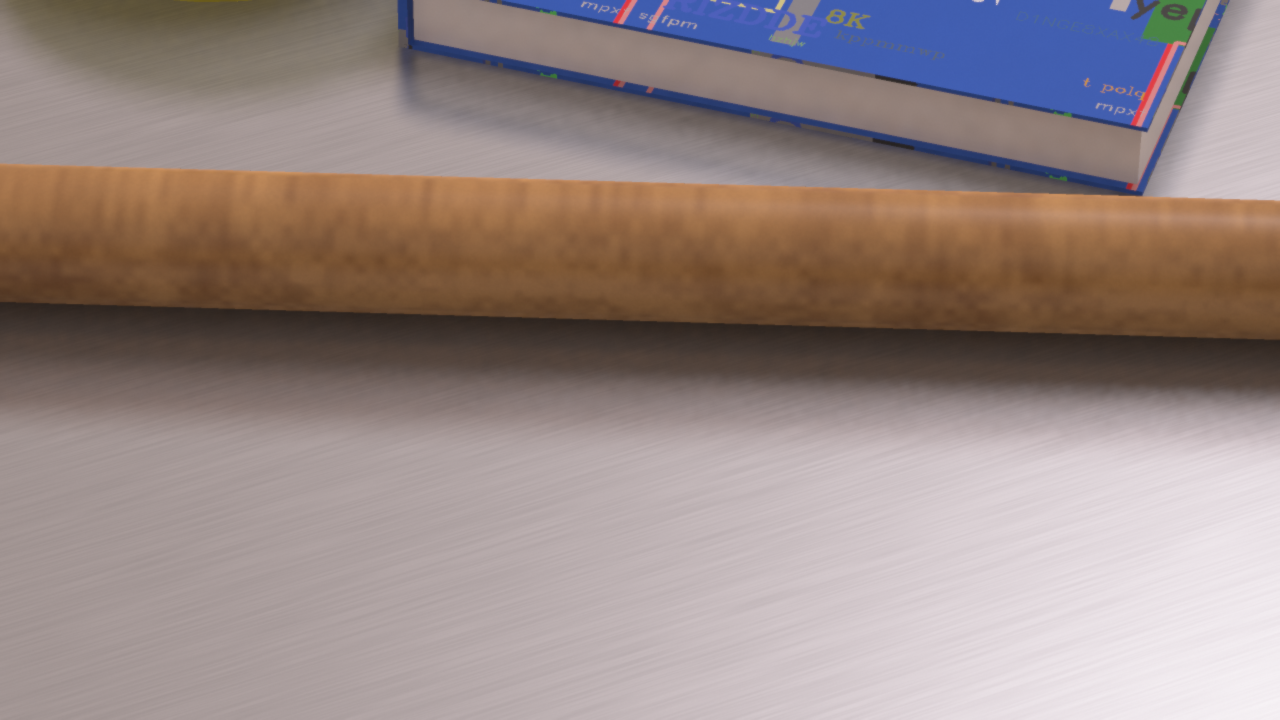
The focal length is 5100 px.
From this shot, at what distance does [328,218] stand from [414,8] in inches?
3.58

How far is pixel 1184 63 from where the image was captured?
979mm

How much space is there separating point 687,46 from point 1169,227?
4.47 inches

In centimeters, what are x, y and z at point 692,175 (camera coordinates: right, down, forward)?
(1.0, -3.5, 96.0)

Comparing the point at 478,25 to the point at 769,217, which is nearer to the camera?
the point at 769,217

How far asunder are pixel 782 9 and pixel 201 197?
12.9 cm

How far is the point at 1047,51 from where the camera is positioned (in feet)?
3.165

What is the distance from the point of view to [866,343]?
3.017 feet

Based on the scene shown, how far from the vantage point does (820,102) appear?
96.9 cm

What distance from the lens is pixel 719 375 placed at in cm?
91.2

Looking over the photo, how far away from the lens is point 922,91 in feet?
3.149

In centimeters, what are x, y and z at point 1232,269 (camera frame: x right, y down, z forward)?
(10.5, -1.6, 90.3)

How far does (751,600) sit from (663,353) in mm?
69

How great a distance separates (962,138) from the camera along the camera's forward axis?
963 mm

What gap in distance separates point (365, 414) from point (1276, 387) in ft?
0.533

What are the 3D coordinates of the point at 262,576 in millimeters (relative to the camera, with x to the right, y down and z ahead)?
(-64, 37, 868)

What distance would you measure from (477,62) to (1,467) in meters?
0.148

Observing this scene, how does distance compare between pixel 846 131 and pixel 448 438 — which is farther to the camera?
pixel 846 131

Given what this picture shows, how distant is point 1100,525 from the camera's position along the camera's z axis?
880mm

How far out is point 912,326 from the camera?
3.004 ft

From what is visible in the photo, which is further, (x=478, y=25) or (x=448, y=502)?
(x=478, y=25)
